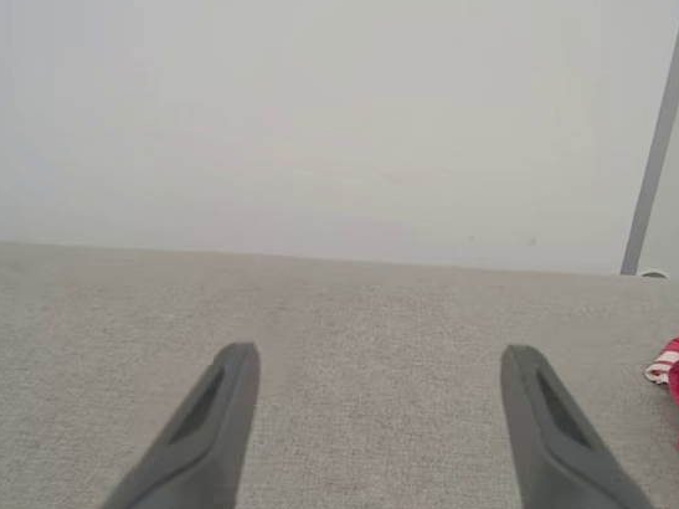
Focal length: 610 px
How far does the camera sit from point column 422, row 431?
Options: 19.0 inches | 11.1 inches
11.1 inches
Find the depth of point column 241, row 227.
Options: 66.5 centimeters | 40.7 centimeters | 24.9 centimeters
66.5 centimeters
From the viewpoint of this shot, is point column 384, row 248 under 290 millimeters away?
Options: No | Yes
No
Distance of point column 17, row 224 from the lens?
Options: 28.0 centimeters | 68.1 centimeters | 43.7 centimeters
68.1 centimeters
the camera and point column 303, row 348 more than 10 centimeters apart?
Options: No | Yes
Yes
